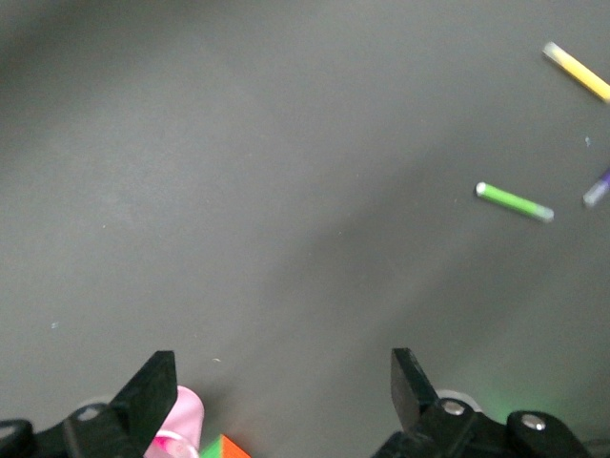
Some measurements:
Q1. The surface at 274,73 from the surface at 198,185, distance?
A. 24.3in B. 6.6in C. 15.7in D. 10.2in
A1. B

Q2. Estimate how far from the lens the surface at 116,231 is.
A. 6.0in B. 30.8in C. 10.4in D. 17.9in
A2. D

Q3. Distance of the surface at 274,73 from the lens?
A. 26.7in B. 12.2in C. 18.1in D. 8.3in
A3. C

Q4. Checking: how far is the surface at 198,185 from my camera right now?
A. 38.8in B. 26.6in C. 18.3in
A4. C

Q5. The surface at 514,22 nearer to the lens than the surface at 87,54?
A. Yes B. No
A5. B

Q6. What is the direct line distance between the surface at 455,129 and the surface at 514,22?
A. 14.3in B. 6.5in C. 3.0in D. 31.1in
A6. B

